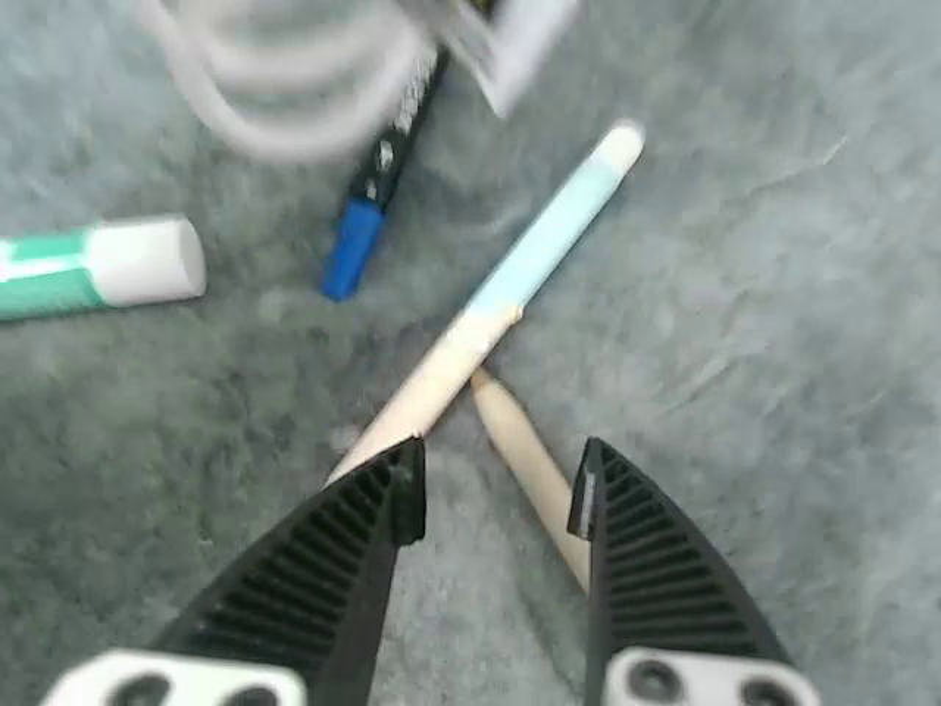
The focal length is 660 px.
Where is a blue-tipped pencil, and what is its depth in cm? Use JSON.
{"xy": [507, 294], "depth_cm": 17.7}
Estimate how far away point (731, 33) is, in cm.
20.0
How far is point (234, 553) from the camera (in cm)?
17.4
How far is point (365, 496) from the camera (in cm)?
11.5
